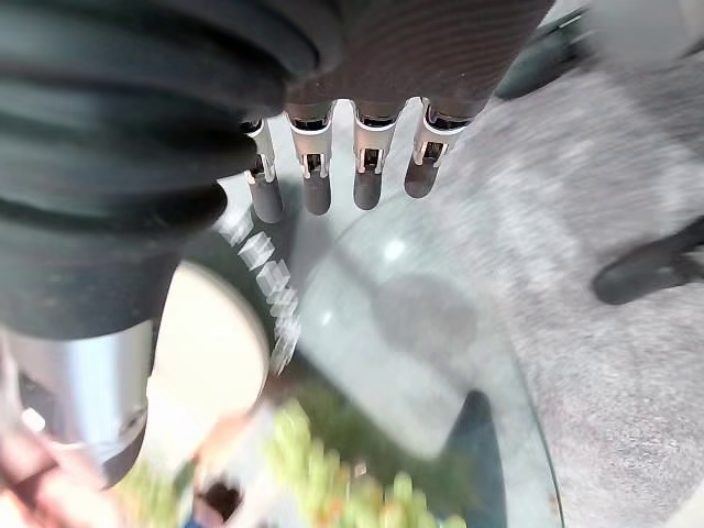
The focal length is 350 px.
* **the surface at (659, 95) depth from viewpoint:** 456 millimetres.
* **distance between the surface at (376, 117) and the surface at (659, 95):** 574 millimetres.
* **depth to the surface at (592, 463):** 725 millimetres.
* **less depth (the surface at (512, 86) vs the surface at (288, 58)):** The surface at (288, 58).
